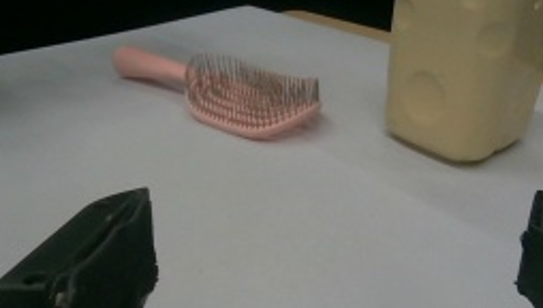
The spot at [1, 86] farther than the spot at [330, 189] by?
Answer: 18.1 centimetres
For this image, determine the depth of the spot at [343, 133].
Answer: 34.9 centimetres
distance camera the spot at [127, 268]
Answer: 8.1 centimetres
